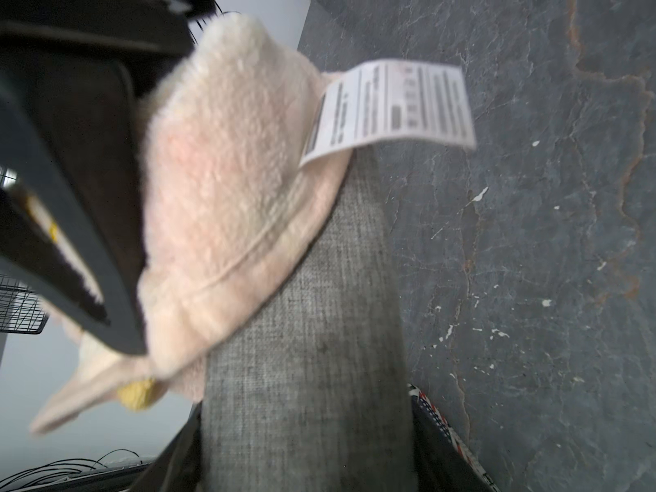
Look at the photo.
### The eyeglass case at 304,340 — depth (centimetres)? A rough figure will do. Write numbers in words.
Seven centimetres.

### Out of the surface at 552,219 and the surface at 605,391, which one is the farther away?
The surface at 552,219.

### How far back from the lens is the fluffy pink-cream cloth at 227,169 (centimetres)? A rough figure will do. Write numbers in words.
Six centimetres.

### What's the distance from my viewpoint to the surface at 629,297 (centimetres)? A rough figure will do. Write numbers in words.
Nineteen centimetres.

### Give the depth of the surface at 188,439 relative to the camera. Use centimetres. A rough figure will do. Write numbers in words.
Seven centimetres.

### If you measured from the camera, how much farther would the surface at 475,163 be than the surface at 398,471 (centimetres)? A rough figure will do. Write numbers in words.
Twenty-one centimetres.

